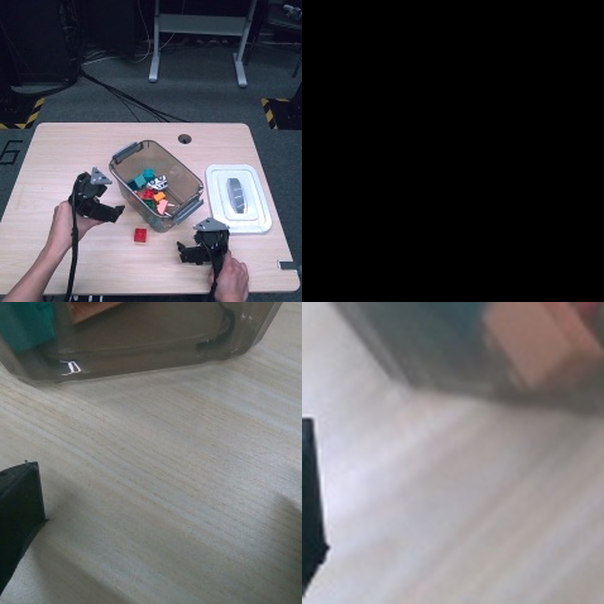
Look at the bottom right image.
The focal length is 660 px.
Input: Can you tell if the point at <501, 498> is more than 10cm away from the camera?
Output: Yes.
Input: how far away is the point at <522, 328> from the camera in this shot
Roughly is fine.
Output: Around 0.18m.
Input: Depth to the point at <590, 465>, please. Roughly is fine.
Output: The depth is 0.23m.
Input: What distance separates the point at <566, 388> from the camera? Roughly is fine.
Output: Its depth is about 0.22m.
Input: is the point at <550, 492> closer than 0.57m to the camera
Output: Yes.
